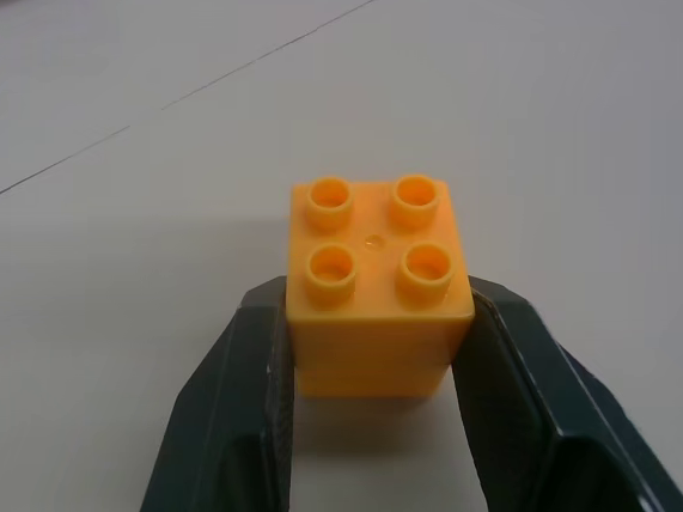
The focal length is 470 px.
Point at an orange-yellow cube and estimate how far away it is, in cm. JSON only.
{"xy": [379, 304], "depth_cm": 7.7}
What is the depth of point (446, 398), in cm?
9.4
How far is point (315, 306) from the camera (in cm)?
7.7
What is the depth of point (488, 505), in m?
0.07
